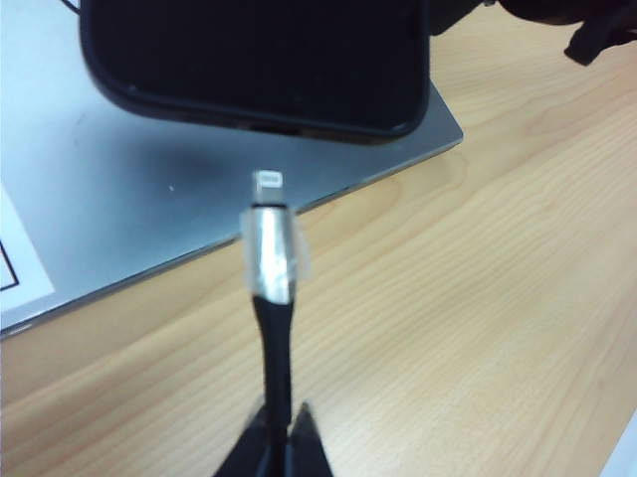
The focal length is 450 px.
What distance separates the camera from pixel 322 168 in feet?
0.68

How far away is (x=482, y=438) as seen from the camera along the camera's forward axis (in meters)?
0.22

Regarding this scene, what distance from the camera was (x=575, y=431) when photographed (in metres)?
0.25

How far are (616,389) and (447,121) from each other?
19.6 centimetres

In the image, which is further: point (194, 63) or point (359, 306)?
point (359, 306)

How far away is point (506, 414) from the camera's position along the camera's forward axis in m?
0.23

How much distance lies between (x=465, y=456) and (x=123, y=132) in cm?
19.9

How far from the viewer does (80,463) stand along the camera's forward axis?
0.455 ft

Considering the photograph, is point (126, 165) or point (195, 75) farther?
point (126, 165)

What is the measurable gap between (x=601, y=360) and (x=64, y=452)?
292 mm

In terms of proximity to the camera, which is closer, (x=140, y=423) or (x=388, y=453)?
(x=140, y=423)

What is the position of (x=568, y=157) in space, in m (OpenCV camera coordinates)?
(0.192, -0.066, 0.361)

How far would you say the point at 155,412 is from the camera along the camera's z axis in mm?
154

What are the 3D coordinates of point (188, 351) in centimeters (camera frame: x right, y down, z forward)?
(-5.1, 4.1, 16.6)

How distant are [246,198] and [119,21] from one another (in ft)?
0.32

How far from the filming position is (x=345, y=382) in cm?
19.3

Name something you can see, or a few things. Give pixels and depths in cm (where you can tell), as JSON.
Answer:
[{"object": "shiny silver metal plug", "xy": [270, 253], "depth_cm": 8.7}, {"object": "cable", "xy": [274, 348]}]

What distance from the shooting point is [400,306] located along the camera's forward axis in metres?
0.22
